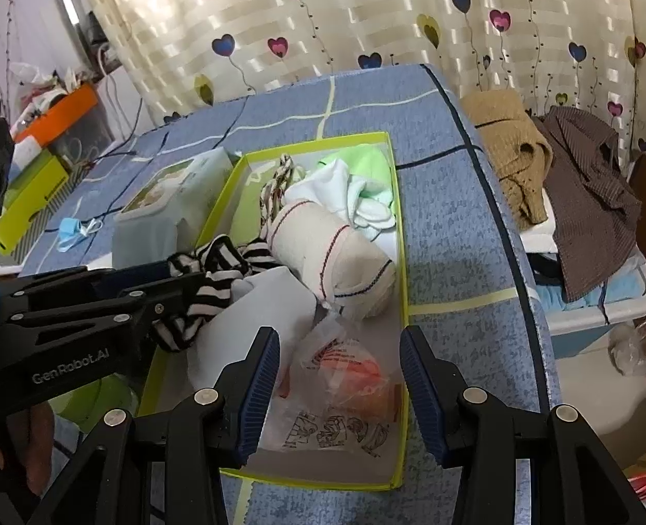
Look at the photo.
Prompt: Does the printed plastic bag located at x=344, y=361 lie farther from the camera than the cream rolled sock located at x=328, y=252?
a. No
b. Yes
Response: a

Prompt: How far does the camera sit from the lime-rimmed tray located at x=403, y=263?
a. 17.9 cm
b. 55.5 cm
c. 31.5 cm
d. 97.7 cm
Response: a

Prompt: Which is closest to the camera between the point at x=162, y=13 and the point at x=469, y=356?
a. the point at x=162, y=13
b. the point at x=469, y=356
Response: b

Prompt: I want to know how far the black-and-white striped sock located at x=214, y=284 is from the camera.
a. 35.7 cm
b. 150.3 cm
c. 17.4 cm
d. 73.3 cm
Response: c

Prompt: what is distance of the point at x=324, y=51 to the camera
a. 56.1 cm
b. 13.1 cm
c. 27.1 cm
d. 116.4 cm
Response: a

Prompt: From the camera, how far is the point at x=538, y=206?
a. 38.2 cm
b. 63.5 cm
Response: a

